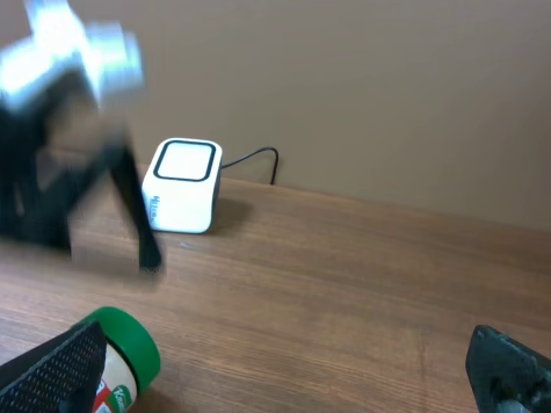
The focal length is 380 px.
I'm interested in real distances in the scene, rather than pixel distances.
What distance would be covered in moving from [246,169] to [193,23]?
23.8 centimetres

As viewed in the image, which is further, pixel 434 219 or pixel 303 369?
pixel 434 219

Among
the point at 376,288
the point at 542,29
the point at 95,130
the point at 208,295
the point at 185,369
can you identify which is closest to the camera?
the point at 185,369

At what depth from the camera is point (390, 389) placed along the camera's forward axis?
29.8 centimetres

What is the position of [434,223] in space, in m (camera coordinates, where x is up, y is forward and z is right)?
(-0.026, 0.567, 0.243)

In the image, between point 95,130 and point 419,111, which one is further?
point 95,130

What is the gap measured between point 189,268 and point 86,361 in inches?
13.30

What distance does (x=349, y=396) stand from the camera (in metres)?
0.290

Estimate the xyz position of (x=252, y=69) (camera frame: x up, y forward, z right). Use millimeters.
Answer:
(208, 569, -35)

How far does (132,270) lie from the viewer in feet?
1.340

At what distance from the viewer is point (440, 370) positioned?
31.8 cm

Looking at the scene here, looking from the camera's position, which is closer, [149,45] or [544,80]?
[544,80]

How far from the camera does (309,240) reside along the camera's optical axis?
49.2 cm

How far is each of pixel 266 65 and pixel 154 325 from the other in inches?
15.69

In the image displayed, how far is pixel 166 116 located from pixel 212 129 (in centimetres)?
8.3

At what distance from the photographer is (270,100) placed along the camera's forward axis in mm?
583

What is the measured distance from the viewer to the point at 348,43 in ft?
1.719

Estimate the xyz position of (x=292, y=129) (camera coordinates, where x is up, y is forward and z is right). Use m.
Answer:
(0.122, 0.596, 0.028)

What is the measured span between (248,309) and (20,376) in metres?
0.309

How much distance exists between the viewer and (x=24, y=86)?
0.175 m

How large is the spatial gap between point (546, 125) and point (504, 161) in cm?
7.1

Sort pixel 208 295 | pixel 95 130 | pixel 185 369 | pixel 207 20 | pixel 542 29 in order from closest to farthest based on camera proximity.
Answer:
1. pixel 185 369
2. pixel 208 295
3. pixel 542 29
4. pixel 207 20
5. pixel 95 130

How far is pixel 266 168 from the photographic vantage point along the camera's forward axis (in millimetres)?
636
